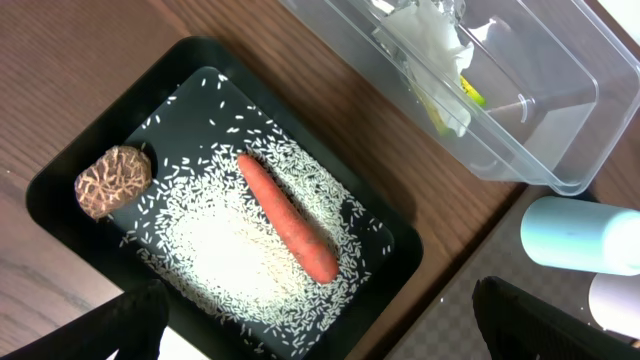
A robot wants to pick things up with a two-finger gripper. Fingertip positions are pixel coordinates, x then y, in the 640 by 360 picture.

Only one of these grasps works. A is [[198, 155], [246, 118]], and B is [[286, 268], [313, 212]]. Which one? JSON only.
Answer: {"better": "B", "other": "misses"}

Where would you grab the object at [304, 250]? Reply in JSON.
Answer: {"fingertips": [[263, 234], [304, 201]]}

